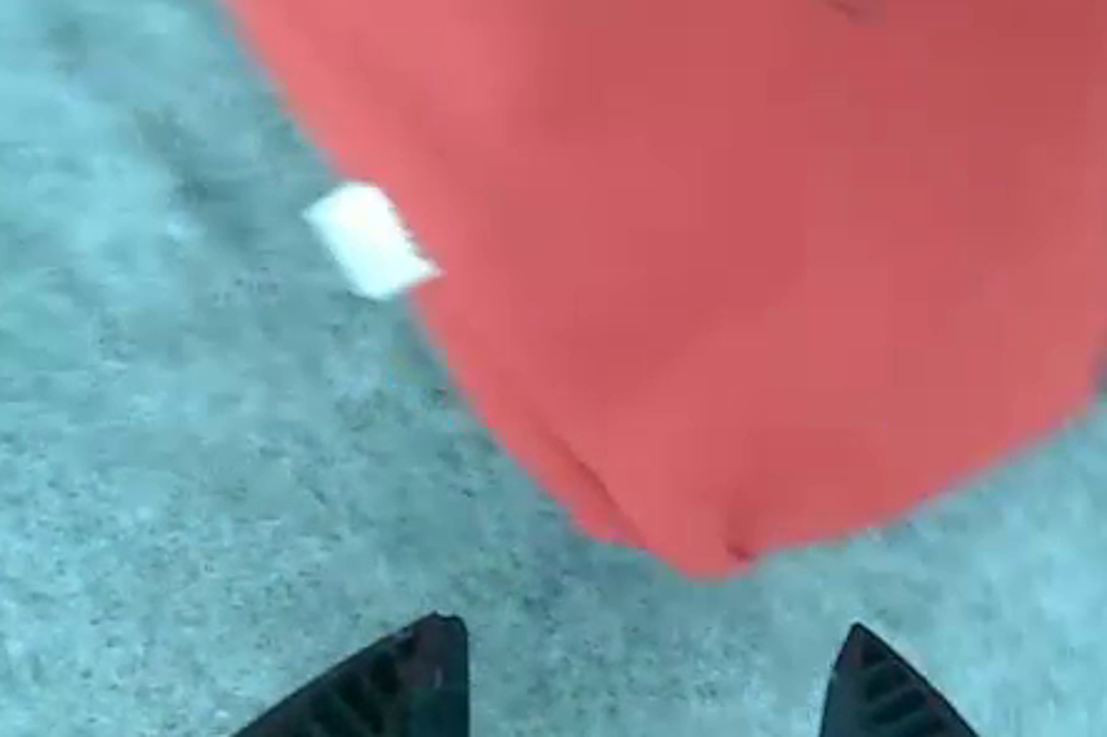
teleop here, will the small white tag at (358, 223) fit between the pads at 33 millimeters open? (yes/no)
yes
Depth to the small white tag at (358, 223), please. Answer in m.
0.154 meters
